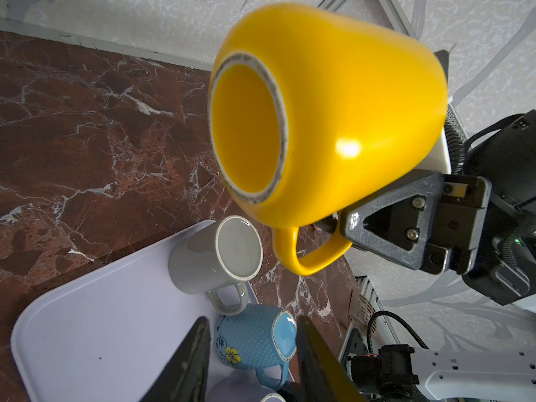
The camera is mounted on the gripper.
<question>With y measured downward from the top of the image, whose center has the higher y number, the yellow mug at pixel <327, 92> or the white mug at pixel <213, 260>?</question>
<answer>the white mug</answer>
<question>If I exchange the positions of the yellow mug at pixel <327, 92> and the white mug at pixel <213, 260>, which way does the yellow mug at pixel <327, 92> travel in this photo, left or right?</question>
<answer>left</answer>
<question>Is the white mug at pixel <213, 260>'s center x pixel coordinate greater than the yellow mug at pixel <327, 92>'s?</question>
<answer>no</answer>
